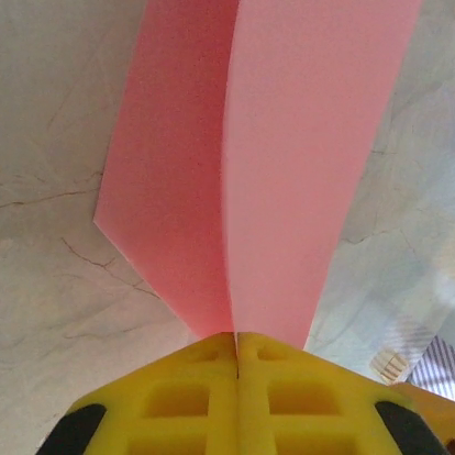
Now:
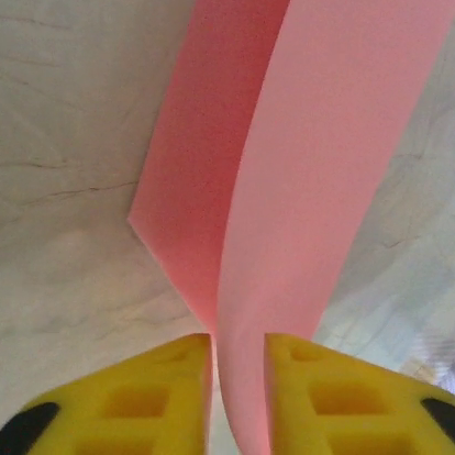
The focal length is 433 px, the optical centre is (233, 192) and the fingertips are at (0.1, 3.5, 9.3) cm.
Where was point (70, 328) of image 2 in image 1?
[4, 350]
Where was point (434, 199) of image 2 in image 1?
[400, 193]
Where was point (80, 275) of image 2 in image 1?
[11, 294]
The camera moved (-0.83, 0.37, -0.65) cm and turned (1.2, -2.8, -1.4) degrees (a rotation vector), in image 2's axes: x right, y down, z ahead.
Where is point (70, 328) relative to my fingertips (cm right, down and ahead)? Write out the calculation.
Same point in image 1: (4, 350)
Lens distortion: small
With the camera's turn undone = (4, 350) rotated by (-1.2, 2.8, 1.4) degrees = (25, 351)
Parallax in x = 25 - 70 = -45 px
Pixels from centre = 25 - 233 = -208 px
Depth = (focal length * move right - pixels from centre * move ahead) / parallax = (433 * (-0.83) - (-208) * (-0.65)) / (-45) = (-359.39 - 135.2) / (-45) = -494.59 / (-45) = 11.0 cm
Right of the camera = (x - centre x) * depth / focal length = (70 - 233) * 11.0 / 433 = -4.1 cm
Down from the camera = (y - centre y) * depth / focal length = (328 - 192) * 11.0 / 433 = 3.5 cm
Offset = (right, down, depth) - fingertips = (-4.1, 3.5, 11.0) - (0.1, 3.5, 9.3) = (-4.2, 0.0, 1.7) cm
Between the fingers? no
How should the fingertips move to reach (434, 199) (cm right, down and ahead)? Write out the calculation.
Same point in image 1: (400, 193)
Lens distortion: small
With the camera's turn undone = (400, 193) rotated by (-1.2, 2.8, 1.4) degrees = (425, 207)
Parallax in x = 425 - 434 = -9 px, too small to triangulate
Estimated depth ≈ 23.0 cm
Right of the camera = (x - centre x) * depth / focal length = (434 - 233) * 23.0 / 433 = 10.7 cm
Down from the camera = (y - centre y) * depth / focal length = (199 - 192) * 23.0 / 433 = 0.4 cm
Offset = (right, down, depth) - fingertips = (10.7, 0.4, 23.0) - (0.1, 3.5, 9.3) = (10.6, -3.1, 13.7) cm
Between the fingers? no
